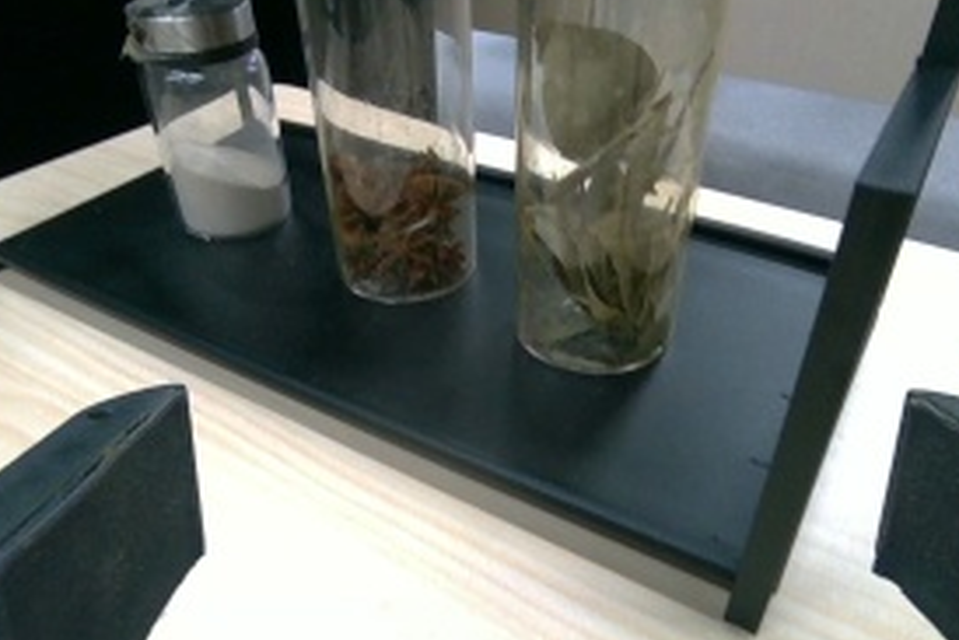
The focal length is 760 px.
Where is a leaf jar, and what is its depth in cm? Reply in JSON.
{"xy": [617, 5], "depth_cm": 21.4}
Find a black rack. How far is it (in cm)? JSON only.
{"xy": [670, 452], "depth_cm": 26.2}
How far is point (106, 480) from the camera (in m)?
0.07
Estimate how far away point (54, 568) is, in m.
0.07
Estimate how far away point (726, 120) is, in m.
2.15
